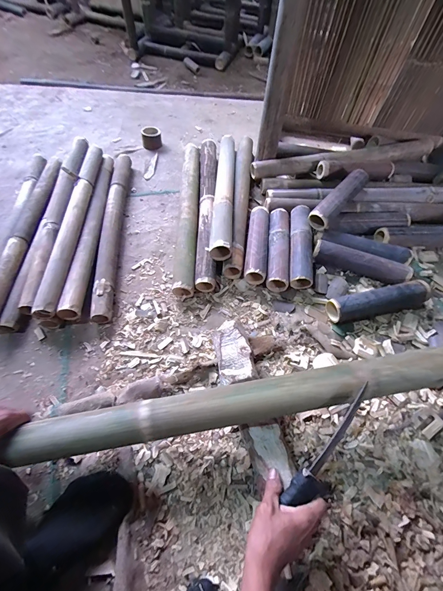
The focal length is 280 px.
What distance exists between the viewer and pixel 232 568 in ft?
1.536

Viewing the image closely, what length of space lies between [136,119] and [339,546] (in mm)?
1450

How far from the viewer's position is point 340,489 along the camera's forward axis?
1.723ft

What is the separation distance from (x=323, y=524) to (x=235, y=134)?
1.306m

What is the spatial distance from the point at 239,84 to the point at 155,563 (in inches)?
92.43

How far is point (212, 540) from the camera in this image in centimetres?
48.7

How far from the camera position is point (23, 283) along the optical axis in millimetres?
684

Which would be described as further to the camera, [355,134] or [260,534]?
[355,134]

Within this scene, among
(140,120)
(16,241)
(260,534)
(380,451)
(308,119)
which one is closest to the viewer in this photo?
(260,534)

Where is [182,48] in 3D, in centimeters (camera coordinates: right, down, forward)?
(-27.1, -172.7, 198.8)

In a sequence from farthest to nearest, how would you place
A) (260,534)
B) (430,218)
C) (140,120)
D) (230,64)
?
(230,64)
(140,120)
(430,218)
(260,534)

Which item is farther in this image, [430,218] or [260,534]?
[430,218]

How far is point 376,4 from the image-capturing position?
2.543ft

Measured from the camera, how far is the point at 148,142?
3.574 ft

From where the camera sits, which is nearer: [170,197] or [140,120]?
[170,197]

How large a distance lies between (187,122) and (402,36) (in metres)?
0.778

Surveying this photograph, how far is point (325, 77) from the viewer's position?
936mm

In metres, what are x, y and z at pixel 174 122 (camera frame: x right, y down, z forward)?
(-0.201, -0.730, 1.204)

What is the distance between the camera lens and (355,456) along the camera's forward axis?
1.814 ft

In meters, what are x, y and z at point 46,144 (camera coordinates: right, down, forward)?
(-0.651, -0.561, 1.059)

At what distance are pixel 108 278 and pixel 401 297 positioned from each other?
73.3 cm

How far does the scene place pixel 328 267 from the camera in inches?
31.26

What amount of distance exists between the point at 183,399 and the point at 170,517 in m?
0.211
